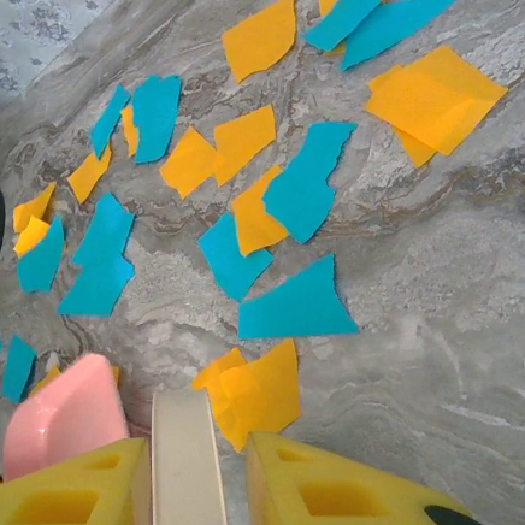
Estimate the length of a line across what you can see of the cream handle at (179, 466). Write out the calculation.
Actual size ≈ 1.3 cm
Endpoints: (152, 466), (219, 466)
Size in the image = 219 - 152 = 67 px
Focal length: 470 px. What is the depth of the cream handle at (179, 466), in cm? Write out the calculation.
Distance = focal length × actual size / size in the image = 470 × 1.3 / 67 = 9.1 cm
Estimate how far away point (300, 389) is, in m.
0.25
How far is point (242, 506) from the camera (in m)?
0.26
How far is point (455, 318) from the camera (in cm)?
21.0
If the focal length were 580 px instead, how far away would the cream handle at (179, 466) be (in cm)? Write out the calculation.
Distance = focal length × actual size / size in the image = 580 × 1.3 / 67 = 11.3 cm
